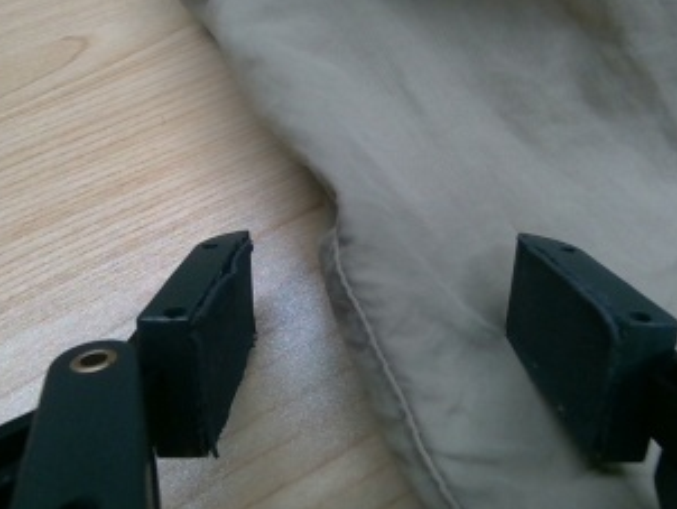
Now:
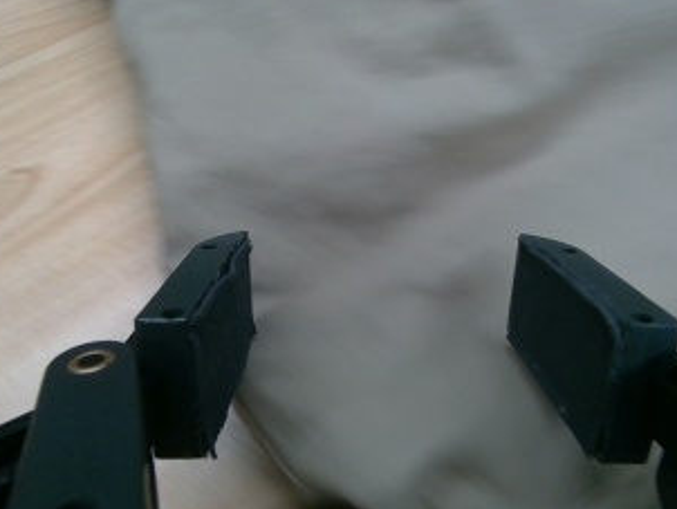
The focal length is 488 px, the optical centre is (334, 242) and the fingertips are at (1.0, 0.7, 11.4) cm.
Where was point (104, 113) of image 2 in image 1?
out of view
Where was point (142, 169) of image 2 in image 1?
[183, 43]
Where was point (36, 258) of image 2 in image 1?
[83, 103]
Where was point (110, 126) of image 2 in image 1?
[157, 10]
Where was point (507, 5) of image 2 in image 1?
out of view
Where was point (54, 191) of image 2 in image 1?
[101, 55]
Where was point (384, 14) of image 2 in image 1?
out of view
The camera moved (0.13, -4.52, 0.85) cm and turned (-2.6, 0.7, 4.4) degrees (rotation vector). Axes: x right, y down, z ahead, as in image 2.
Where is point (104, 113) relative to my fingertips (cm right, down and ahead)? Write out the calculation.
Same point in image 1: out of view, so can't triangulate
Depth ≈ 15.5 cm
Right of the camera = (x - centre x) · depth / focal length = (104 - 334) · 15.5 / 488 = -7.3 cm
Down from the camera = (y - centre y) · depth / focal length = (113 - 242) · 15.5 / 488 = -4.1 cm
Offset = (right, down, depth) - fingertips = (-7.3, -4.1, 15.5) - (1.0, 0.7, 11.4) = (-8.3, -4.8, 4.1) cm
Between the fingers? no
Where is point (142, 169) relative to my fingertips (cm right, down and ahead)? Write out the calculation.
Same point in image 1: (183, 43)
Lens distortion: small
With the camera's turn undone = (183, 43) rotated by (2.6, -0.7, -4.4) degrees = (157, 29)
Disparity in y = 29 - 169 = -140 px
Pixels from centre = 29 - 242 = -213 px
Depth = (focal length · move down - pixels from centre · move ahead) / disparity = (488 · (-4.52) - (-213) · 0.85) / (-140) = (-2205.76 - (-181.05)) / (-140) = -2024.71 / (-140) = 14.5 cm
Right of the camera = (x - centre x) · depth / focal length = (142 - 334) · 14.5 / 488 = -5.7 cm
Down from the camera = (y - centre y) · depth / focal length = (169 - 242) · 14.5 / 488 = -2.2 cm
Offset = (right, down, depth) - fingertips = (-5.7, -2.2, 14.5) - (1.0, 0.7, 11.4) = (-6.7, -2.9, 3.1) cm
Between the fingers? no
